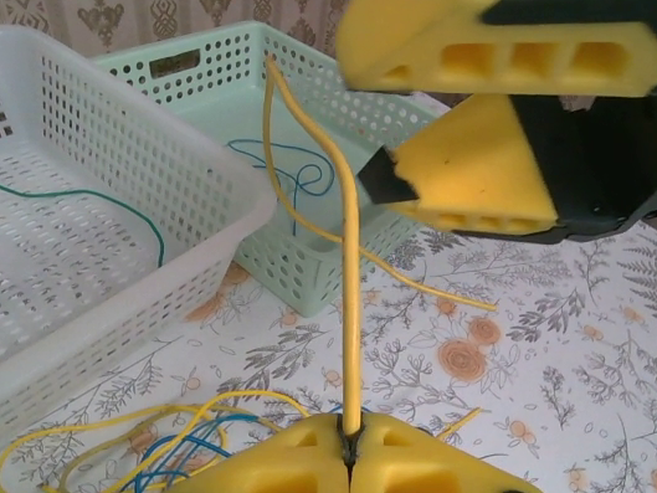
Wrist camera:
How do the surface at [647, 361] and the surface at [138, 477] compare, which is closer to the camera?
The surface at [138, 477].
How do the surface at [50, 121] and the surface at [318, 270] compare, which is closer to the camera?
The surface at [318, 270].
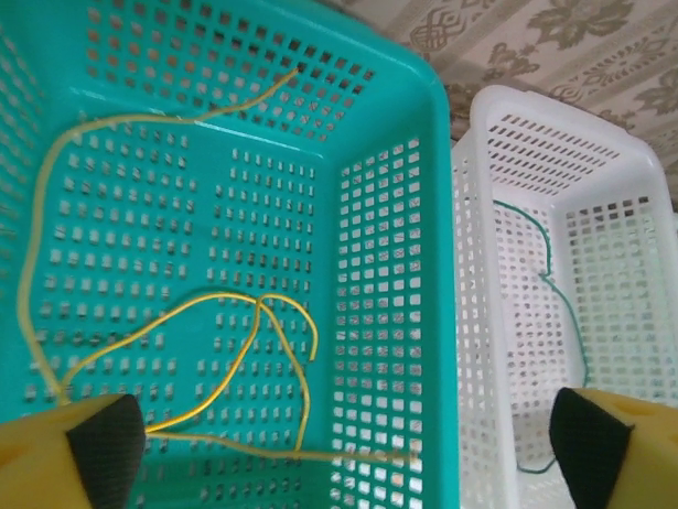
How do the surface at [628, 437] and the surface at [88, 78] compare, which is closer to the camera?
The surface at [628, 437].
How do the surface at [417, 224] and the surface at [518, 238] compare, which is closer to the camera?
The surface at [417, 224].
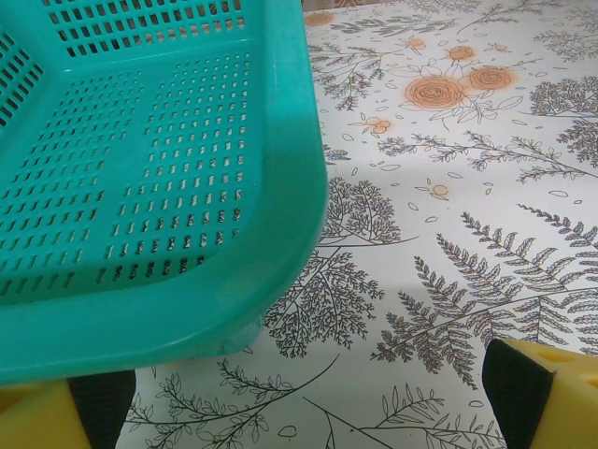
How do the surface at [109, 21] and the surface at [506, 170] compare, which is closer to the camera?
The surface at [506, 170].
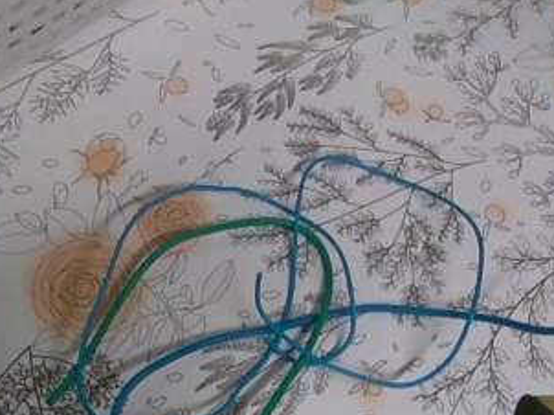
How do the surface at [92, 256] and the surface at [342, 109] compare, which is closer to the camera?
The surface at [92, 256].
